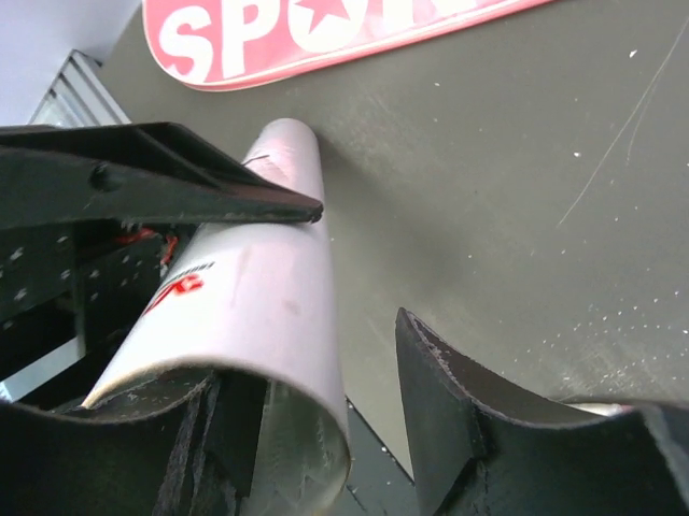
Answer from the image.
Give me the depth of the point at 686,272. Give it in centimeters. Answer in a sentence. Seen from the camera, the point at 686,272 lies at a depth of 32.8cm.
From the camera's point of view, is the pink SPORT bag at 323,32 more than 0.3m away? yes
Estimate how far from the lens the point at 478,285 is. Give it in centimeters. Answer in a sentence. Looking through the camera, the point at 478,285 is about 39.1cm away.
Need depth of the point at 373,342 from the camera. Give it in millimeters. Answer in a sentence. The point at 373,342 is at a depth of 431mm.
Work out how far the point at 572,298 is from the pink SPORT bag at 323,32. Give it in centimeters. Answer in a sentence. The Euclidean distance from the point at 572,298 to the pink SPORT bag at 323,32 measures 35.4cm.
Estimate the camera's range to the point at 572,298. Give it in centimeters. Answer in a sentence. The range from the camera to the point at 572,298 is 36.0cm.
